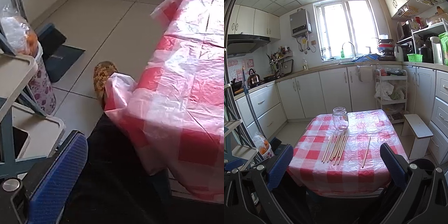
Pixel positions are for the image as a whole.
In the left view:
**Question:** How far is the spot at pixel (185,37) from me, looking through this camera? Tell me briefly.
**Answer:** The camera is 19.1 inches from the spot at pixel (185,37).

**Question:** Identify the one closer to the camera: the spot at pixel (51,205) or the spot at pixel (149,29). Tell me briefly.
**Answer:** Closer: the spot at pixel (51,205)

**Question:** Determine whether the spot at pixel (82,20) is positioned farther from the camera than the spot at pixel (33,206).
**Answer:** Yes.

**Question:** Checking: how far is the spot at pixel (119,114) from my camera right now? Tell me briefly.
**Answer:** Roughly 15.5 inches from the viewpoint.

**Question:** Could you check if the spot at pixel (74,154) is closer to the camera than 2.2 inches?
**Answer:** No.

